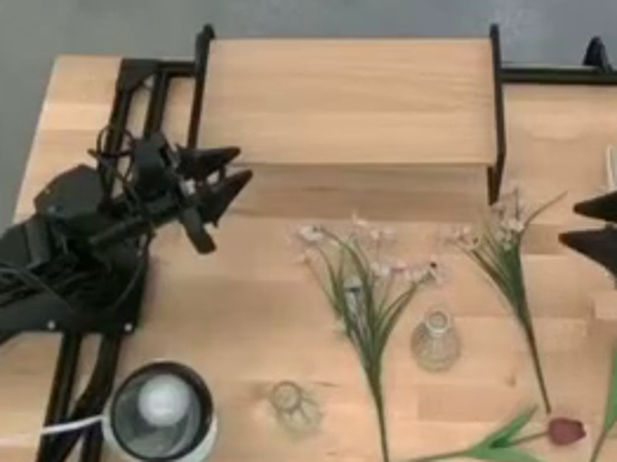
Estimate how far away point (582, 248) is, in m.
0.839
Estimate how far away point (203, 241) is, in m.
0.860
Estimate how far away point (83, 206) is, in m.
0.798
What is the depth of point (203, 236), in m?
0.855
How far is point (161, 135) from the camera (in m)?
0.941
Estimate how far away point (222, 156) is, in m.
0.944
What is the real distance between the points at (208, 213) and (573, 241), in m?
0.424
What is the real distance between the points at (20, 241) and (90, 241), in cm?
7.9
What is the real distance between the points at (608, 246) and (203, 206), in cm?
45.8
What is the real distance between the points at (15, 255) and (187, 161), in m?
0.220
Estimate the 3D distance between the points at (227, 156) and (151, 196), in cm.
11.4
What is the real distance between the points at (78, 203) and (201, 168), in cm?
17.6
